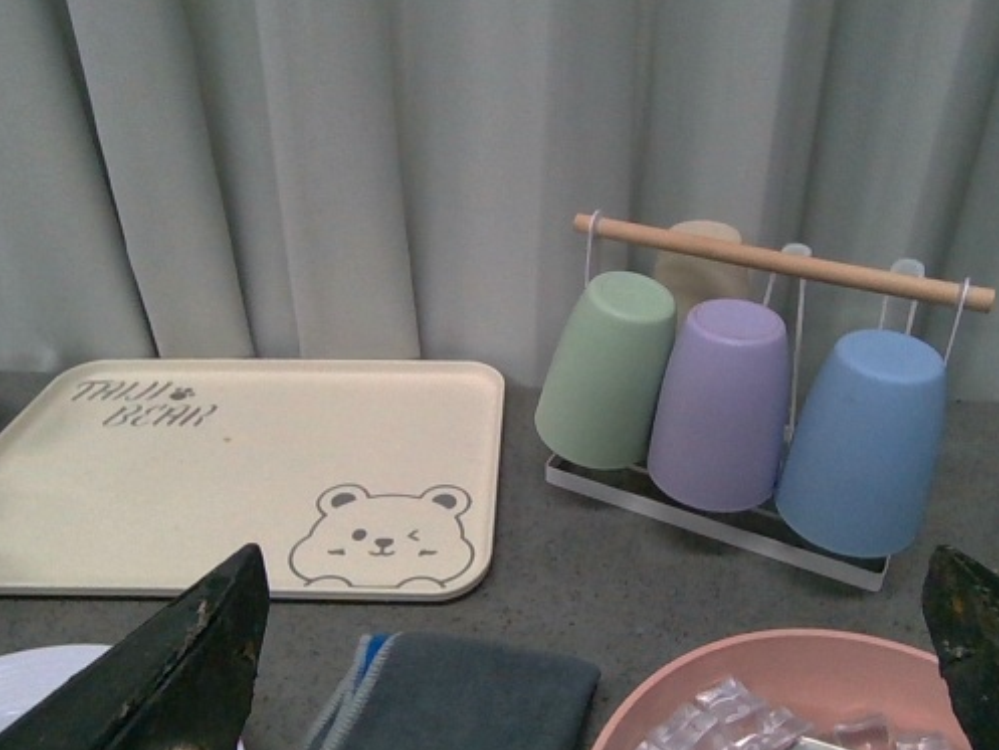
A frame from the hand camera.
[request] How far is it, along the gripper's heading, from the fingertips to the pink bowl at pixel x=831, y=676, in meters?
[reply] That'd be 0.150 meters.
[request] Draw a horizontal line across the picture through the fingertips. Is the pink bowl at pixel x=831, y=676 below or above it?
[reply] In the picture, the pink bowl at pixel x=831, y=676 is below the fingertips.
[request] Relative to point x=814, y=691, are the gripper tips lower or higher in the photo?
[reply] The gripper tips are higher in the photo.
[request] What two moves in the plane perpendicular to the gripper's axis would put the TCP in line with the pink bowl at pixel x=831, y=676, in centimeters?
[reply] Move the gripper 12.3 centimeters to the right and 19.9 centimeters down.
